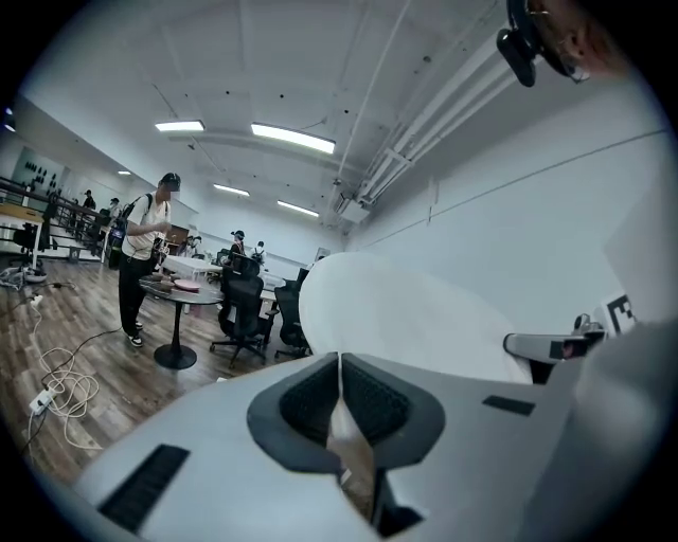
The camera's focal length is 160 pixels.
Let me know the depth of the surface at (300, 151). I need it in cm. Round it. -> 287
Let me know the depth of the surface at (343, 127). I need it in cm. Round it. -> 220
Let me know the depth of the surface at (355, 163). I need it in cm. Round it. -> 301
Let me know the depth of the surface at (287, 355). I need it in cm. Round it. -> 195
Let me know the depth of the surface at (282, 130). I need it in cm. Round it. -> 168
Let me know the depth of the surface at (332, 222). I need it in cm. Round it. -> 553
